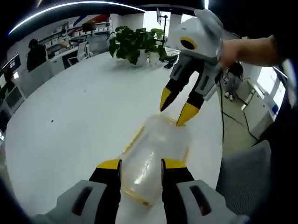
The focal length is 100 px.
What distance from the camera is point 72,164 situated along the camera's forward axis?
0.602ft

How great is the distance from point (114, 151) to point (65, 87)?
512 mm

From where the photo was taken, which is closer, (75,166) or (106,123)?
(75,166)

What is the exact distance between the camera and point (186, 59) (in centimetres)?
16.1

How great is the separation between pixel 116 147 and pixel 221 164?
338mm

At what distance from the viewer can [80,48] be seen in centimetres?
171.1

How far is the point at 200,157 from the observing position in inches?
9.19

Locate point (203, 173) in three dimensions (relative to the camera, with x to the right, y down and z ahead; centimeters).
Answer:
(15.8, 16.6, 20.0)

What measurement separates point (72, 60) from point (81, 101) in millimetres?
2623

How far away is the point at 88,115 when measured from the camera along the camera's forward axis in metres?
0.31

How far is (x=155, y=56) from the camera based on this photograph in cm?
55.2

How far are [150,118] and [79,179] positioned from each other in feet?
0.94

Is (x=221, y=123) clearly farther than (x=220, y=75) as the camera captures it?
Yes

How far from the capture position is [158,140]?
0.884ft

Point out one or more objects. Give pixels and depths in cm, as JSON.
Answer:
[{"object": "white round table", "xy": [70, 117], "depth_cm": 29.3}, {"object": "potted green plant", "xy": [132, 44], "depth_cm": 45.0}]

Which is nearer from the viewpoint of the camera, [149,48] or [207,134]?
[207,134]

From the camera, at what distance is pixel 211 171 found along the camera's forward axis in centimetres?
20.1

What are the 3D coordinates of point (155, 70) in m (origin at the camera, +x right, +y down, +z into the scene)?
(0.059, -0.282, 0.612)
